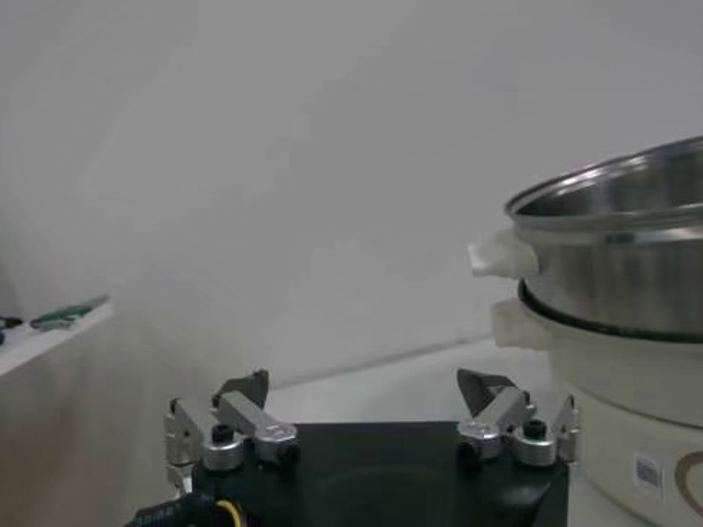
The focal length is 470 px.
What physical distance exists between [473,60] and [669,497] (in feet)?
1.69

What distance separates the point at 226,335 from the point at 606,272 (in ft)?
1.87

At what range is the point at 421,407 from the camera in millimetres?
551

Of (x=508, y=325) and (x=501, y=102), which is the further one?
(x=501, y=102)

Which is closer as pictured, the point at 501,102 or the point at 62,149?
the point at 501,102

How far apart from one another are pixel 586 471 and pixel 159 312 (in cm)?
60.4

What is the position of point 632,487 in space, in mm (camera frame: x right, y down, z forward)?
(184, 147, 309)

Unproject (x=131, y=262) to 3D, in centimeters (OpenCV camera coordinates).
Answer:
(-33.7, -0.1, 70.6)

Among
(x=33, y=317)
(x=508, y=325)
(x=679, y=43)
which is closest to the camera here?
(x=508, y=325)

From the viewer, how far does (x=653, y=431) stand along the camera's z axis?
0.28 meters

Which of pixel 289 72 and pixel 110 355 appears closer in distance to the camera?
pixel 289 72

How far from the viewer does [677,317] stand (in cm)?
25.1

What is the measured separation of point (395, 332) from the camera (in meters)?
0.70

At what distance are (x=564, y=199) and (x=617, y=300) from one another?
7.09 inches

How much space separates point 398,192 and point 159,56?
0.38 meters

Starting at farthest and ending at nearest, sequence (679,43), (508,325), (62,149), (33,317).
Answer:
(33,317)
(62,149)
(679,43)
(508,325)

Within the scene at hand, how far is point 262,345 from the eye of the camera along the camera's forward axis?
718 mm

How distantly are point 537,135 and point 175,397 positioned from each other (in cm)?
66.5

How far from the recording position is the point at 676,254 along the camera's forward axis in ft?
0.79

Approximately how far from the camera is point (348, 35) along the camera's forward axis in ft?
2.01

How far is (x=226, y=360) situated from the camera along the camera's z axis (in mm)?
727

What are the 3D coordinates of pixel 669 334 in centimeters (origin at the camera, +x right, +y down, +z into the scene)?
(17.2, 3.8, 25.6)

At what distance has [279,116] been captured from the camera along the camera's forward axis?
0.64 m
